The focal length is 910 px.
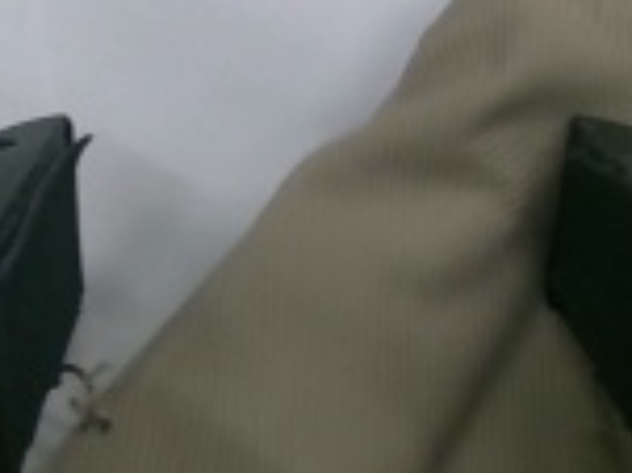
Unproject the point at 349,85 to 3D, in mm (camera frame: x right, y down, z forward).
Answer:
(4, -19, 112)

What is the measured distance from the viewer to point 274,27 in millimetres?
123

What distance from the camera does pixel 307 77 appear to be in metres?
0.120

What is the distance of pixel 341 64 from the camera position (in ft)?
0.391

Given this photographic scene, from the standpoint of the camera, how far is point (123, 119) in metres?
0.115

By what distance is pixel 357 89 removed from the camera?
11.2 centimetres

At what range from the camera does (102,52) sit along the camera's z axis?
0.390ft

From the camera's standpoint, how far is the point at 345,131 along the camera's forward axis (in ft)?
0.352

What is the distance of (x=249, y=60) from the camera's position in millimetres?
120

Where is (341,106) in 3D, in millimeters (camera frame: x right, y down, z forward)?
(3, -16, 111)

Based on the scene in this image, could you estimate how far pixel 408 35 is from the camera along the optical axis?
115mm
